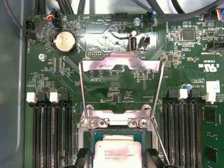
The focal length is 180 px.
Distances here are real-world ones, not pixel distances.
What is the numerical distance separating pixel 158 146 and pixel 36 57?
0.15m

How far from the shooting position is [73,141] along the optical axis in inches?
6.51

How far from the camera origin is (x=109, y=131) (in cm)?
16.4

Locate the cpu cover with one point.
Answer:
[120, 64]

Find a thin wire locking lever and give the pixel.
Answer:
(160, 144)

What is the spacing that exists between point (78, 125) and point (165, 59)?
0.11 metres

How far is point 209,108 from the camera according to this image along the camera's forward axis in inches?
6.10

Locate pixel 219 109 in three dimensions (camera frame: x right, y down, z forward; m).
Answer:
(0.088, 0.021, 0.145)

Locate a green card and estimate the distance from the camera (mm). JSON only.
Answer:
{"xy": [215, 137], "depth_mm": 148}

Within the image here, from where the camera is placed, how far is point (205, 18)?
0.18 m

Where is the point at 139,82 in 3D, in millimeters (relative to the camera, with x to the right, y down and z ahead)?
(27, -2, 173)

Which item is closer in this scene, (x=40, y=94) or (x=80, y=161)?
(x=80, y=161)

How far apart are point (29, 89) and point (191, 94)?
154mm

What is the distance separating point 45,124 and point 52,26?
0.10 meters

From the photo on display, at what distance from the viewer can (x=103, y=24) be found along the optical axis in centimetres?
17.7

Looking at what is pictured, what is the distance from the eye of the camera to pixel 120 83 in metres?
0.17

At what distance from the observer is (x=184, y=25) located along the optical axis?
17.9cm

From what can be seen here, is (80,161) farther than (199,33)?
No

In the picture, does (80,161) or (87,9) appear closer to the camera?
(80,161)

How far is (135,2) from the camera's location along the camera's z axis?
0.456ft
